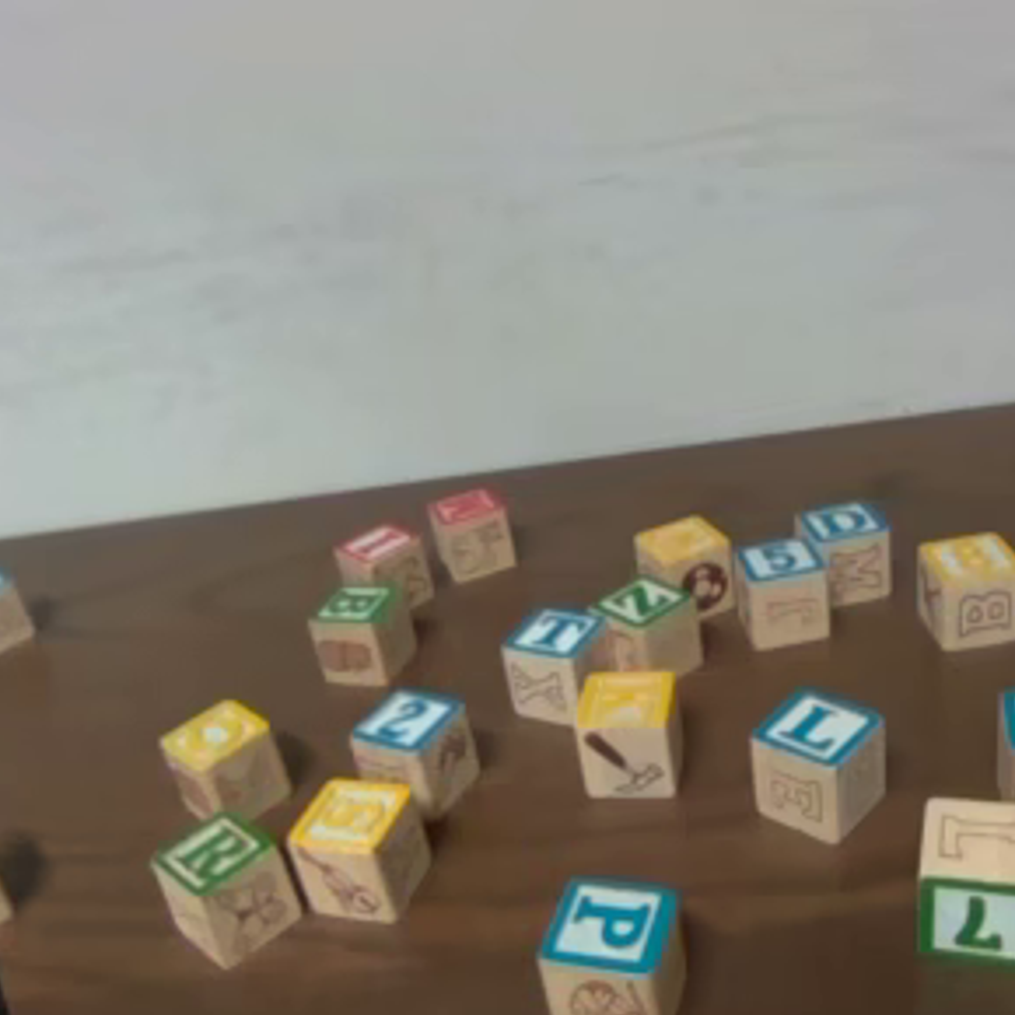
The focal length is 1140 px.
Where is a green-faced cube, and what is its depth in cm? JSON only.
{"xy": [222, 876], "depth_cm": 32.9}
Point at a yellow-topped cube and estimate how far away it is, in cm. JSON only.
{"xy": [628, 705], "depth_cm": 36.9}
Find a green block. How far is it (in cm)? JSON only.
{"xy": [978, 915], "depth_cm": 29.0}
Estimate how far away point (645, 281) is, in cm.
57.6
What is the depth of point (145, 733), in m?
0.457
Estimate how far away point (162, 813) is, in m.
0.409
